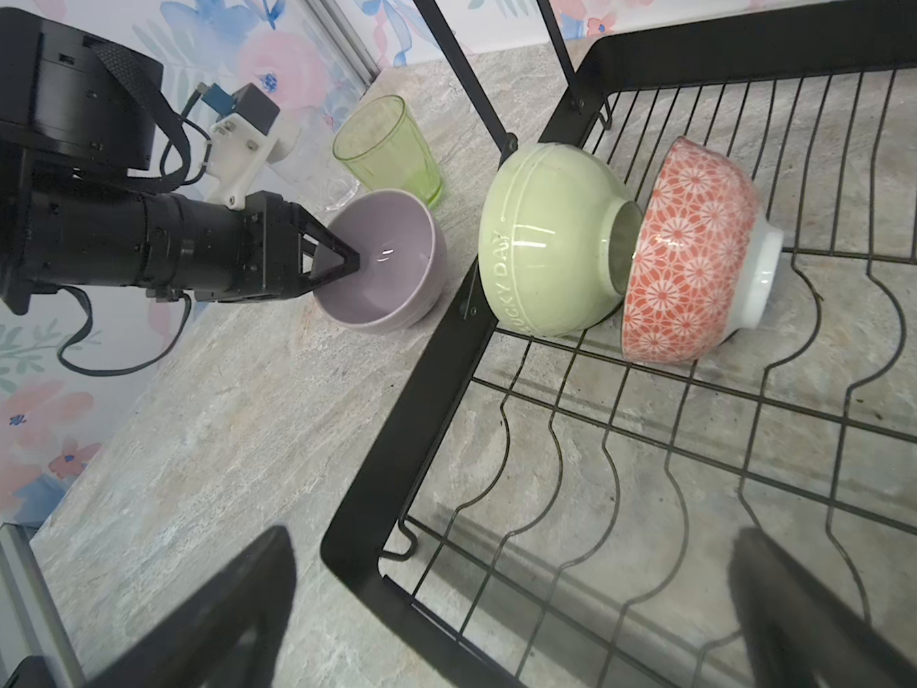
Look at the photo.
Which half, bottom or top, does the patterned bowl at (708,247) occupy after the frame is given a three-quarter turn anticlockwise?
A. bottom B. top
A
Which side of the frame, right or left, is free of the patterned bowl at (708,247)?
A. left B. right
A
